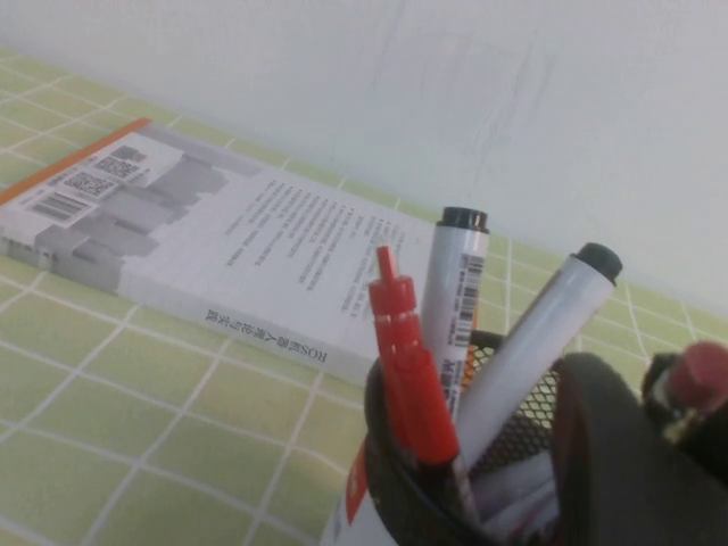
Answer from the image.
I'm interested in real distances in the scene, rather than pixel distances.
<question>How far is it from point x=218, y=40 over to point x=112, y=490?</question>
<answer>Approximately 398 mm.</answer>
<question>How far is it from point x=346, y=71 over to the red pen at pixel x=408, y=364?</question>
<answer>Approximately 414 mm.</answer>
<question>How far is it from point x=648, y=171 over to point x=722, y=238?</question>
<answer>Approximately 80 mm.</answer>
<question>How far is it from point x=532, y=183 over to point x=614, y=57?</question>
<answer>Approximately 106 mm.</answer>
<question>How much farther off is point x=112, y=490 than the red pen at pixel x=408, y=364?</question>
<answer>Approximately 84 mm.</answer>
